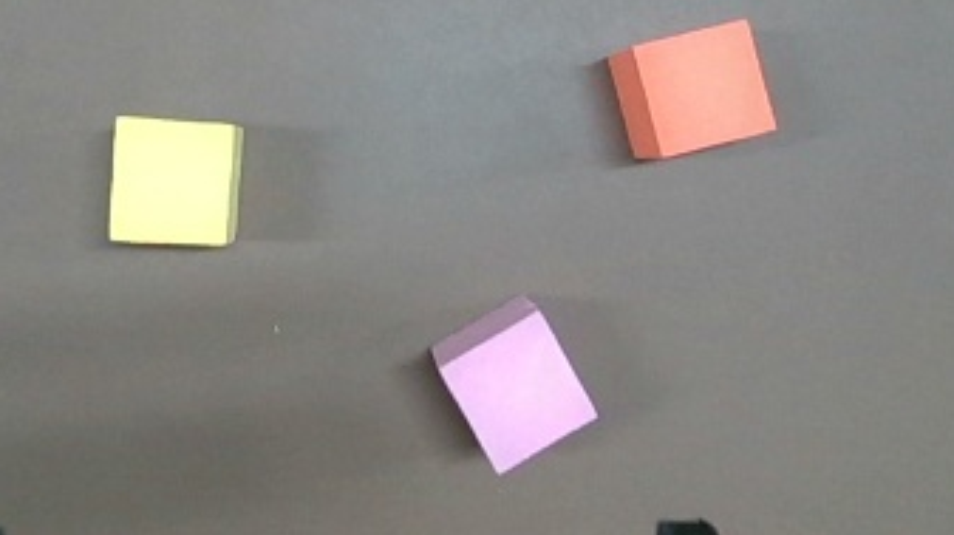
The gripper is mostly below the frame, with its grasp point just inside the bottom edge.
Is the pink cube at (505, 369) on the gripper's right or left side? -> right
How far above or below the gripper's pointing line is the orange cube at (689, 89) in the wrist camera image? -> 37 mm up
Tell me the gap between the fingertips and the yellow cube at (171, 165). -> about 398 mm
From the jaws, how far left or right is the orange cube at (689, 89)? -> 157 mm to the right
